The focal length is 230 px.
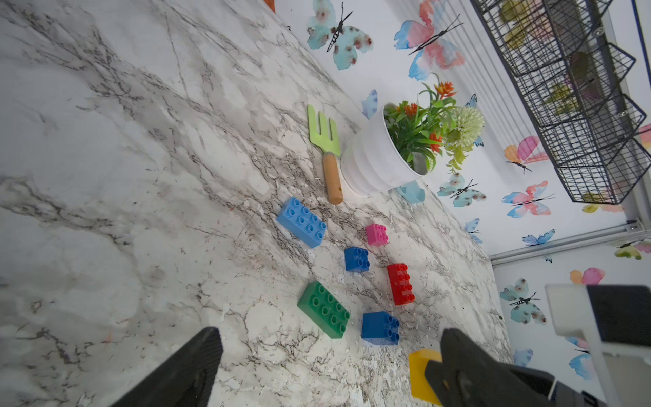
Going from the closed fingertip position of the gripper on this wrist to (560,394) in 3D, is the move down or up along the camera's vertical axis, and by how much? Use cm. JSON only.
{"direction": "down", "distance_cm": 6.4}

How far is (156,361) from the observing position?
0.577ft

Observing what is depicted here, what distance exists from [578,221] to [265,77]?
3.266 feet

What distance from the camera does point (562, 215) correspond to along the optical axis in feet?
2.360

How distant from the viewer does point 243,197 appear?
27.3cm

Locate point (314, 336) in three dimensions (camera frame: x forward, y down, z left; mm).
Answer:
(272, 144, 16)

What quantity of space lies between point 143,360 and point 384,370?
11.29 inches

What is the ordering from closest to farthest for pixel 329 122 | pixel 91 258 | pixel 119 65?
pixel 91 258 < pixel 119 65 < pixel 329 122

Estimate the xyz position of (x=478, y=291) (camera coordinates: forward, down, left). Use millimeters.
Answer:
(661, 227, -436)

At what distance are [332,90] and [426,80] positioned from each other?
0.747 ft

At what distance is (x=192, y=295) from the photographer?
0.677ft

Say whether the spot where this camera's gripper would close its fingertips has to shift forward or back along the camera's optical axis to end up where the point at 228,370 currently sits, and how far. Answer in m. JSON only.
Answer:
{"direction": "forward", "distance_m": 0.108}

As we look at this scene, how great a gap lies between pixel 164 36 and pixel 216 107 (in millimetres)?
96

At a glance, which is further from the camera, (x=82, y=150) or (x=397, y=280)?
(x=397, y=280)

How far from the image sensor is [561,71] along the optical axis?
1.494ft

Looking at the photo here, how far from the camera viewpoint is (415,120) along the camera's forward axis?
328 mm

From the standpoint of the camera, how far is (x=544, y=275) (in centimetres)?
77.2

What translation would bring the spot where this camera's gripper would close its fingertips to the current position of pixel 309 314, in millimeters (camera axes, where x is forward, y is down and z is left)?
(175, 68, 22)

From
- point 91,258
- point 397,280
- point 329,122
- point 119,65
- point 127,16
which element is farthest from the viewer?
point 329,122

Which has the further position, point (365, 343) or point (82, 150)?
point (365, 343)

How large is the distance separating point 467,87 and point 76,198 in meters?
0.676

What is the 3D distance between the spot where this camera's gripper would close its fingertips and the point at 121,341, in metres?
0.174

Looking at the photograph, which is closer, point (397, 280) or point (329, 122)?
point (397, 280)

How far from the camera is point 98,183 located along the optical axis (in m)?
0.190

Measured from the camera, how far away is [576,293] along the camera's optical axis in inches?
5.36

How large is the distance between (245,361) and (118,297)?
4.61 inches

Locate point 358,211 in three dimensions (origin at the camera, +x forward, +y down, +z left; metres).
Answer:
(0.416, 0.006, -0.056)
